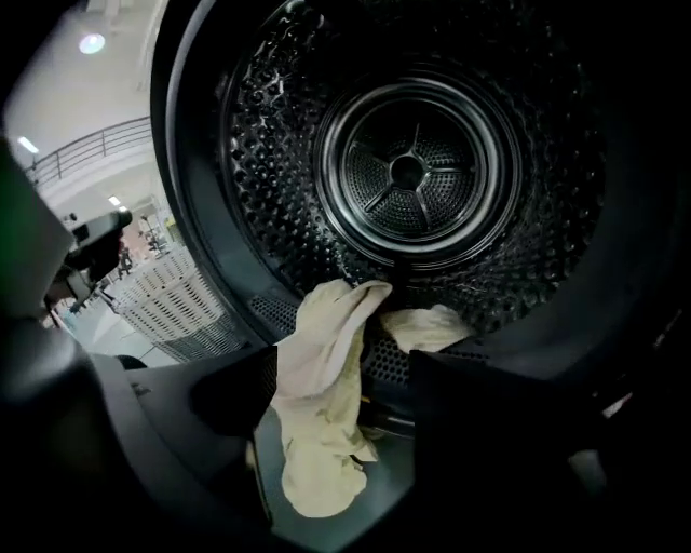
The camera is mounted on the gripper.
Compare the surface at (x=444, y=146) with the surface at (x=308, y=148): which one is closer to the camera? Reply in plain English. Answer: That's the surface at (x=444, y=146).
Compute the norm of the vector from the surface at (x=356, y=212) to the surface at (x=366, y=172). I need it in millimeters. Reply in plain English. Answer: About 124mm, straight-line.
How far does the camera sit from the surface at (x=308, y=181) in millimeters? Reply in plain English. Answer: 439mm from the camera.
How much is the distance from the shiny perforated metal drum at (x=409, y=172) to the surface at (x=430, y=208) in millimeters? Reply in plain English. Answer: Somewhere around 115mm.
Camera-wise, the surface at (x=429, y=212) or the surface at (x=356, y=212), which is closer? Reply in plain English. Answer: The surface at (x=429, y=212) is in front.
distance camera the surface at (x=366, y=172)
I need it in millimeters. Reply in plain English. Answer: 428mm.
Would the surface at (x=430, y=208) be more than 600mm from the camera in this shot? Return a boolean. Answer: False
From where this photo was taken, how far away is the shiny perforated metal drum at (x=409, y=172) in millimeters? Reply in plain English. Answer: Around 386mm.
